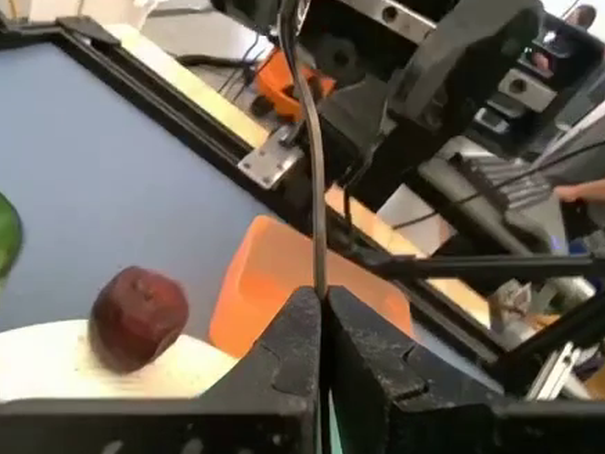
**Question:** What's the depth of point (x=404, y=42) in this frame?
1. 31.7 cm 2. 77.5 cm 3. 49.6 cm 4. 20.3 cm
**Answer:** 4

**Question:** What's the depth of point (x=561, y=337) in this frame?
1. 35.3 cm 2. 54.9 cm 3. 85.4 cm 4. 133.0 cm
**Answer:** 2

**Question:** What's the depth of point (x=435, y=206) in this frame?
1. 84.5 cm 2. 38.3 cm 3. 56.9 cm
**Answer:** 1

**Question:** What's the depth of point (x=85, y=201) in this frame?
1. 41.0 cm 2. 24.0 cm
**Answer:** 1

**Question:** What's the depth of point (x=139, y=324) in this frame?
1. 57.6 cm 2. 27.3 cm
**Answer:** 2

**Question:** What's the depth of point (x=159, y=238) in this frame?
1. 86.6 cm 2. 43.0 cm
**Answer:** 2

